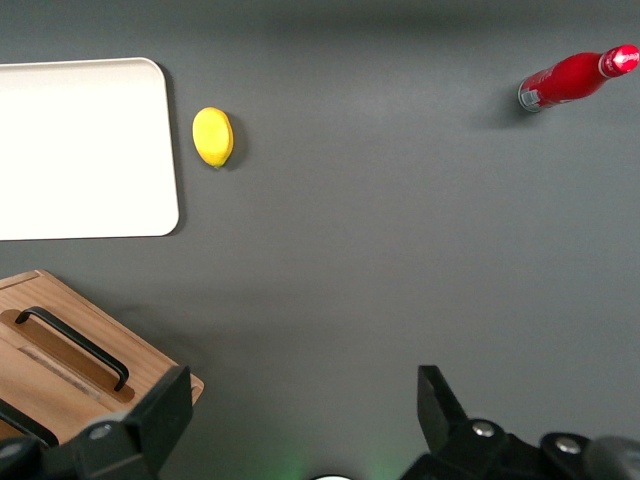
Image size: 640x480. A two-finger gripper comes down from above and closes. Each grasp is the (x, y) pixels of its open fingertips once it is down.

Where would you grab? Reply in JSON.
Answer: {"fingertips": [[191, 138], [244, 138]]}

